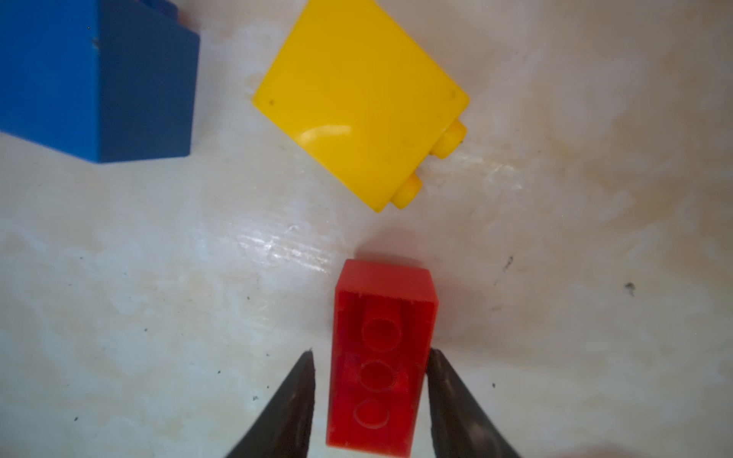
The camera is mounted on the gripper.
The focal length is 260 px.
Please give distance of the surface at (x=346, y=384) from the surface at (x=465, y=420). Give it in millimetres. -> 41 mm.
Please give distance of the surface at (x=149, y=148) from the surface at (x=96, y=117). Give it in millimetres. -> 16 mm.
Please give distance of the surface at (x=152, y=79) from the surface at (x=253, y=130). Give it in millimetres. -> 29 mm.
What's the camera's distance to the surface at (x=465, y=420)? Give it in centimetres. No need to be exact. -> 6 cm.
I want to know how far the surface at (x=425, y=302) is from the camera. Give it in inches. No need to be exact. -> 3 in.
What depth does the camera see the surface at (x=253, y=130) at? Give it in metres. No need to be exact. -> 0.09 m.
